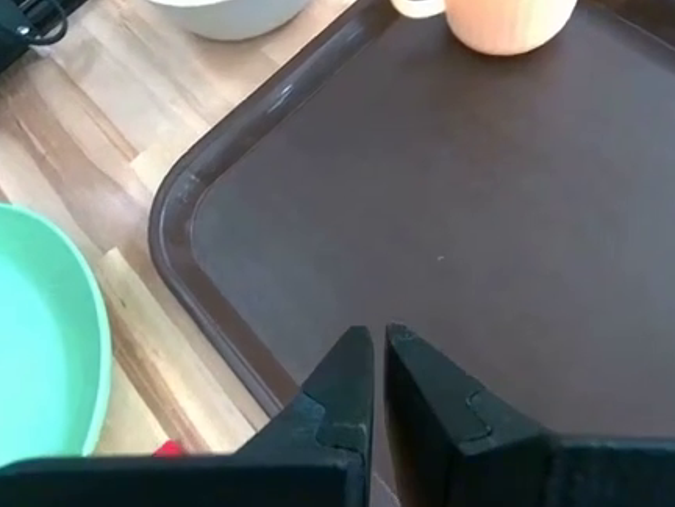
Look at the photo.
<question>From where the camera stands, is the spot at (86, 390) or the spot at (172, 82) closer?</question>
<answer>The spot at (86, 390).</answer>
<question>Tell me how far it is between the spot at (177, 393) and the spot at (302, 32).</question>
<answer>276 millimeters.</answer>
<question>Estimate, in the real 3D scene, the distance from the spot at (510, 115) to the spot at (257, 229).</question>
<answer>180 millimeters.</answer>
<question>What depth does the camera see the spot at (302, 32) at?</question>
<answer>387 millimeters.</answer>
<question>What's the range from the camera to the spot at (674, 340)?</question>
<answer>269 millimeters.</answer>
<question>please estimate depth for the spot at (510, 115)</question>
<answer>330 millimeters.</answer>
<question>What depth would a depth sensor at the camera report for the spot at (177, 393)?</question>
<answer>312 millimeters.</answer>
